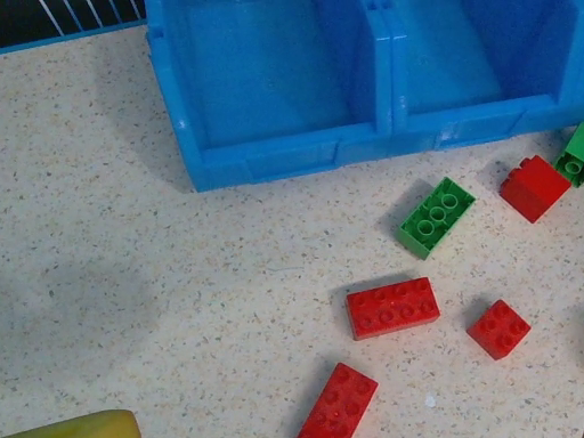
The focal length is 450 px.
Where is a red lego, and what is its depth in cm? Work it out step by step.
Position in the image: (325, 434)
Edges: (315, 405), (356, 426)
Size in the image = sqrt((356 - 315)^2 + (426 - 405)^2) = 46 px
Real size: about 3.0 cm
Distance = focal length * real size / size in the image = 450 * 3.0 / 46 = 29.3 cm
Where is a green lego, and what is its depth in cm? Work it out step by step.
Position in the image: (435, 217)
Edges: (408, 247), (460, 187)
Size in the image = sqrt((460 - 408)^2 + (247 - 187)^2) = 79 px
Real size: about 6.7 cm
Distance = focal length * real size / size in the image = 450 * 6.7 / 79 = 38.2 cm
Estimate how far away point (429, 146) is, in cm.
36.9
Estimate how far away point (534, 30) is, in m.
0.371
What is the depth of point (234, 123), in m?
0.390
